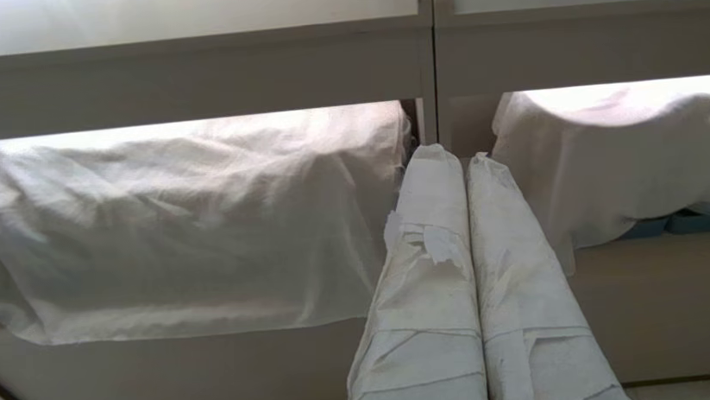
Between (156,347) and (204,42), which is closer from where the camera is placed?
(204,42)

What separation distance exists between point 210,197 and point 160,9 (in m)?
0.330

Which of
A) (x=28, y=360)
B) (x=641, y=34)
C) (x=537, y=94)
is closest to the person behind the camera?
(x=641, y=34)

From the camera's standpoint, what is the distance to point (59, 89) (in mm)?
625

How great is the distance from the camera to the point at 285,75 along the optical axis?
0.610m

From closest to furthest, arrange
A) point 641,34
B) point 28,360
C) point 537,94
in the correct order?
point 641,34
point 537,94
point 28,360

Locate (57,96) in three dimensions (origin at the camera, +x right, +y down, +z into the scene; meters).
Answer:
(-0.313, -0.109, 0.632)

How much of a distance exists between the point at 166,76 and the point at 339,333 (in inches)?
20.82

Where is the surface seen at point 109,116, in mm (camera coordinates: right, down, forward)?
(-268, -92, 650)

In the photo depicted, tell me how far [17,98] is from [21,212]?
37.0 cm

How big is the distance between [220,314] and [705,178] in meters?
0.800

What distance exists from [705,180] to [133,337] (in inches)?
37.30

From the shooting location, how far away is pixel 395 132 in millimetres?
883

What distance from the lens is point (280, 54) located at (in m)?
0.592

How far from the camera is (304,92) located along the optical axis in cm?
62.5

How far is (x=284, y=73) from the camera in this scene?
0.607 metres

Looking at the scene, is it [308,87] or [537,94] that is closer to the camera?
[308,87]

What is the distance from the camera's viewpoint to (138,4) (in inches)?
25.68

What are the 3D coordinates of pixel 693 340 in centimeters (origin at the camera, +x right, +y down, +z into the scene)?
(64.5, 26.9, 100.3)

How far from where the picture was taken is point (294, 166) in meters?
0.868

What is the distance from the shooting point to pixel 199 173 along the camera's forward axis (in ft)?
3.003

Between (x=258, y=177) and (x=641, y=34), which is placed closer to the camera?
(x=641, y=34)

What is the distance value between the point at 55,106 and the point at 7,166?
0.403 metres
